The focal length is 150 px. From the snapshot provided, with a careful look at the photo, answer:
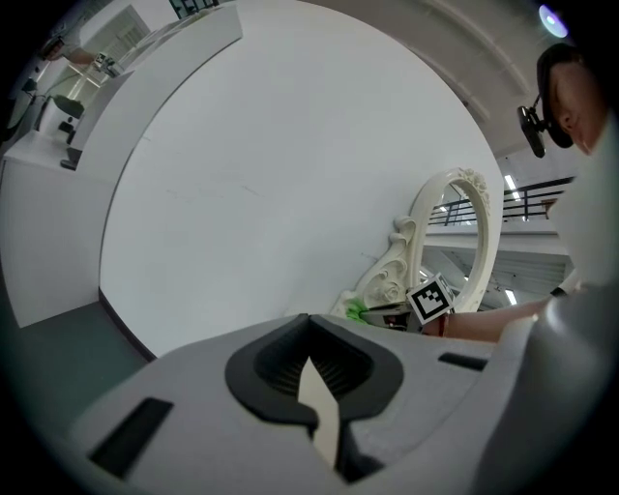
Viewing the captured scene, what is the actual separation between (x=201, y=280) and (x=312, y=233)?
395mm

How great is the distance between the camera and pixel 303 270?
1.408 feet

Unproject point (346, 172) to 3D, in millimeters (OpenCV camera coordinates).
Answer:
(117, -231, 431)

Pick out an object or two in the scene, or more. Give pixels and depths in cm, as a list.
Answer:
- big white wall (272, 175): 41.6 cm

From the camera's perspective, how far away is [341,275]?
0.438 m

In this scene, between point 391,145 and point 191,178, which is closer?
point 191,178

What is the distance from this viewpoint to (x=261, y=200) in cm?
41.6

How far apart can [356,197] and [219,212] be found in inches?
17.06

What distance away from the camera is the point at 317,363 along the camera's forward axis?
0.310 feet

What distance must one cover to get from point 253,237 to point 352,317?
34.8 centimetres

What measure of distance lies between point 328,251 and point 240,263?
26.9 centimetres

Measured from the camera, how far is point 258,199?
415 millimetres

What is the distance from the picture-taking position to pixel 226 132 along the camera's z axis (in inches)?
15.61

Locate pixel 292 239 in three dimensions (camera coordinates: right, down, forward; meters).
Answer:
(-0.052, -0.015, 0.425)

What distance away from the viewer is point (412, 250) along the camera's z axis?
40.0 cm

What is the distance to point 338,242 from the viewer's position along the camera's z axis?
1.429 ft
